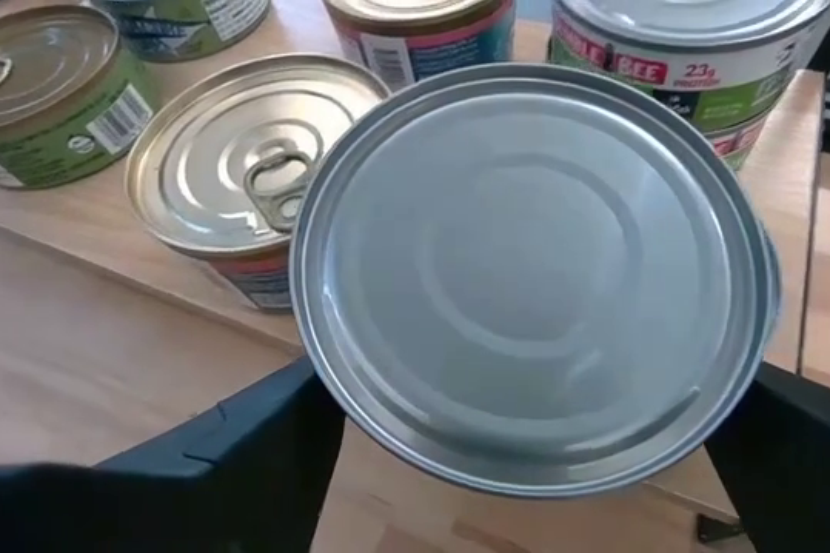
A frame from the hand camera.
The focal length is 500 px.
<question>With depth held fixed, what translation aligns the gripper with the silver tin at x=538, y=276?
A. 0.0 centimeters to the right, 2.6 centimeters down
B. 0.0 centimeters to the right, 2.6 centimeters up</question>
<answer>B</answer>
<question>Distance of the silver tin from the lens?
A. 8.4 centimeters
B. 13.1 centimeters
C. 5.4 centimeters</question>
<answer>A</answer>
